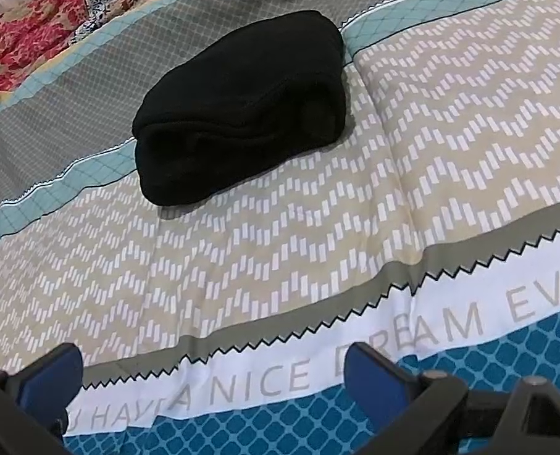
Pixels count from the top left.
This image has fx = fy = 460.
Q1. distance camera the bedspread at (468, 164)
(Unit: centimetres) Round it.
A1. 27 centimetres.

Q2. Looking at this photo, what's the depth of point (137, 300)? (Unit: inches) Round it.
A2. 14 inches.

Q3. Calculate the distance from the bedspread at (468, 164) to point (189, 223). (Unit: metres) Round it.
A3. 0.24 metres.

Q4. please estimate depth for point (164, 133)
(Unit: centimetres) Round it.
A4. 38 centimetres.

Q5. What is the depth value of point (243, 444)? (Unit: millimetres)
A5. 227 millimetres.

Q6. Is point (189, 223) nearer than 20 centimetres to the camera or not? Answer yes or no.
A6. No.

